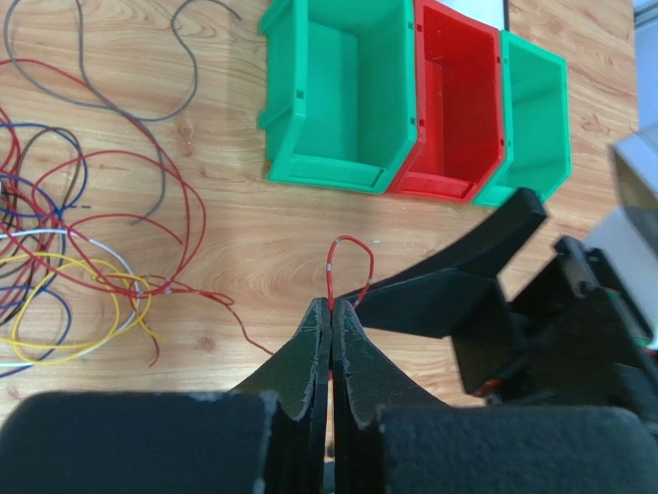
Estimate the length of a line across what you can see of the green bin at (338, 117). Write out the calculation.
Actual size: about 13.1 cm
Opposite edges: (266, 96), (415, 96)
Size in pixels = 415 - 266 = 149 px
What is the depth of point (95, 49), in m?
0.339
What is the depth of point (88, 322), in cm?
32.5
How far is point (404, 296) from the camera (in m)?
0.237
